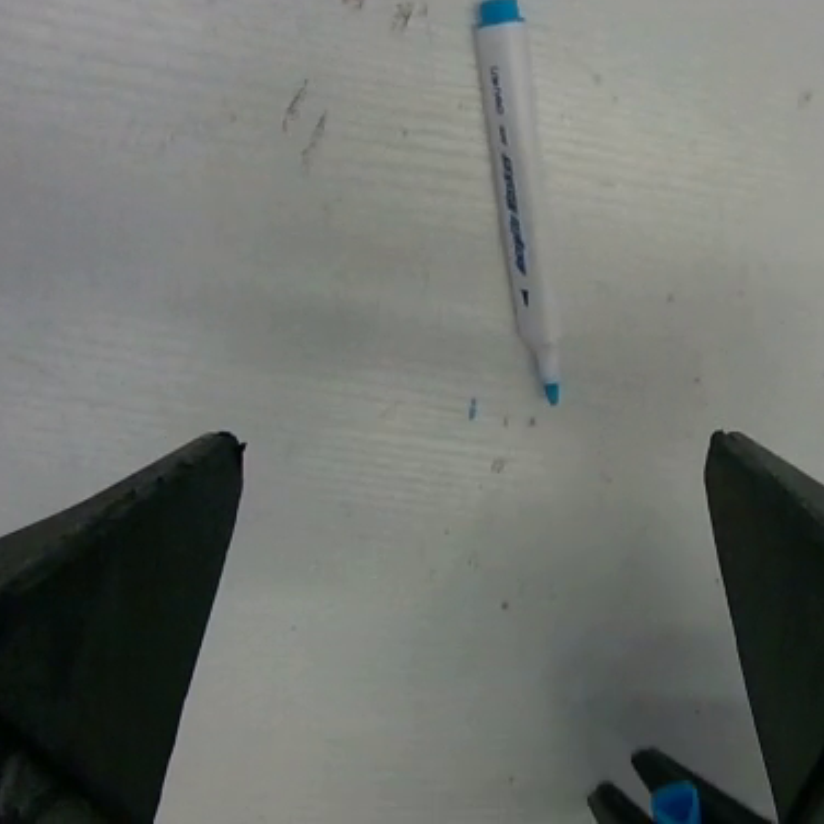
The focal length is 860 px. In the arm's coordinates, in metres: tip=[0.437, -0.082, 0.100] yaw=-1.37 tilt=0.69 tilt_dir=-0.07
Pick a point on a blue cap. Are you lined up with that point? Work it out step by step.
Blue cap: at (496, 12)
Spot straight below the gripper: (422, 330)
Offset right in the image ≈ 0.020 m
Offset up in the image ≈ 0.086 m
Image right, in the arm's axes = (cos(yaw), sin(yaw)) = (cos(-1.37), sin(-1.37)) = (0.199, -0.980)
Image up, in the arm's axes = (-sin(yaw), cos(yaw)) = (0.980, 0.199)
Move = offset right · image right + offset up · image up = 0.020 · (0.199, -0.980) + 0.086 · (0.980, 0.199) = (0.088, -0.002) m
Target = tip + move = (0.437, -0.082) + (0.088, -0.002) = (0.525, -0.084) m
Length of the move = √(0.088² + (-0.002)²) = 0.088 m
Lined up (within 0.02 m)? 0.088 ≥ 0.02, so no
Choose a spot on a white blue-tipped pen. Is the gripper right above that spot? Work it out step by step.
White blue-tipped pen: at (505, 58)
Spot straight below the gripper: (422, 330)
Offset right in the image ≈ 0.022 m
Offset up in the image ≈ 0.074 m
Image right, in the arm's axes = (cos(yaw), sin(yaw)) = (cos(-1.37), sin(-1.37)) = (0.199, -0.980)
Image up, in the arm's axes = (-sin(yaw), cos(yaw)) = (0.980, 0.199)
Move = offset right · image right + offset up · image up = 0.022 · (0.199, -0.980) + 0.074 · (0.980, 0.199) = (0.077, -0.007) m
Target = tip + move = (0.437, -0.082) + (0.077, -0.007) = (0.514, -0.089) m
Length of the move = √(0.077² + (-0.007)²) = 0.077 m
Lined up (within 0.02 m)? 0.077 ≥ 0.02, so no
